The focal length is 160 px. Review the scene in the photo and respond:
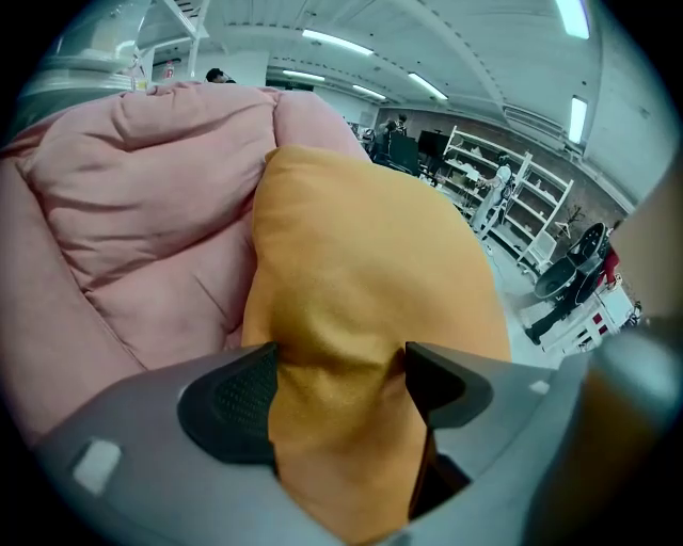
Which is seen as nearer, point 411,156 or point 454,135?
point 411,156

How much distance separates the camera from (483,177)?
2748 mm

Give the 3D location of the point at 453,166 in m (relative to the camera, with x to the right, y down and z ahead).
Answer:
(2.806, -2.599, 3.267)

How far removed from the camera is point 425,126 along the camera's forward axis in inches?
141.30

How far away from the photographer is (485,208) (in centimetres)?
275.6

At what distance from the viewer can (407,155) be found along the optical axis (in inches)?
59.97

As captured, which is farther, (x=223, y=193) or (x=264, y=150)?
(x=264, y=150)

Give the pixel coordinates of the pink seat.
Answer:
(140, 212)

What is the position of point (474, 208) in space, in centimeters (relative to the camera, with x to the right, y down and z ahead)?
(315.5, -143.5, 313.5)

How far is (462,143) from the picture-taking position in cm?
303.8

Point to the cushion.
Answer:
(363, 246)

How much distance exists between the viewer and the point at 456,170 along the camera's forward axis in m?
3.219

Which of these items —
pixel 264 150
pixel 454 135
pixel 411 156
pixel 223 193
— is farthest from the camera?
pixel 454 135

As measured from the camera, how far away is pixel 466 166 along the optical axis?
2964mm

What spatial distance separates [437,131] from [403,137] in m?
3.714

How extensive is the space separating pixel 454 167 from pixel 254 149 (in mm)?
4872

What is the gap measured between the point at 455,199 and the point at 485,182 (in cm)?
89.4

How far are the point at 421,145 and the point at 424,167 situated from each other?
30.80 inches

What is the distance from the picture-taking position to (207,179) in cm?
15.5
